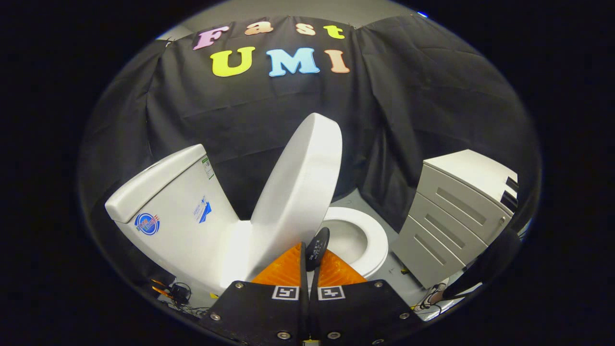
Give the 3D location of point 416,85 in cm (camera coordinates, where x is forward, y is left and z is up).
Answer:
(65.4, -66.7, 68.5)

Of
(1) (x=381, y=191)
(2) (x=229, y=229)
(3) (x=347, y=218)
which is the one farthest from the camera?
(1) (x=381, y=191)

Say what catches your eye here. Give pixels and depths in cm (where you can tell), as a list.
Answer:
- white ceramic cistern (168,211)
- light grey drawer cabinet (456,211)
- white oval toilet seat (373,240): 37.5 cm
- grey floor (406,283): 44.6 cm
- white plastic toilet lid (300,191)

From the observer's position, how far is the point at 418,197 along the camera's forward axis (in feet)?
1.453

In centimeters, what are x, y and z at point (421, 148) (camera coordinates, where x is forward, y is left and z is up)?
(78.6, -67.6, 21.8)

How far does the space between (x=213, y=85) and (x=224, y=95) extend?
14.5 cm

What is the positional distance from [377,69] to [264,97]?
2.940 ft

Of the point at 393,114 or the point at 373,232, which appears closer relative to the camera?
the point at 373,232

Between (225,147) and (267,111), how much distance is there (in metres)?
0.372

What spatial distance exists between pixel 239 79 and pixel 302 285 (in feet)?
3.867

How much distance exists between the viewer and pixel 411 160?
0.867m

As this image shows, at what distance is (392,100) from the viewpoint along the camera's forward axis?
857 millimetres

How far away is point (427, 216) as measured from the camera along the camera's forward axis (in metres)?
0.402

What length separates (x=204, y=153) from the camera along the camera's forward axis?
13.75 inches

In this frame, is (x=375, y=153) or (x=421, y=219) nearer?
(x=421, y=219)

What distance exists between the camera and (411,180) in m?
0.917

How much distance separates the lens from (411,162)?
34.29 inches

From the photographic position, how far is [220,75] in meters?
0.695
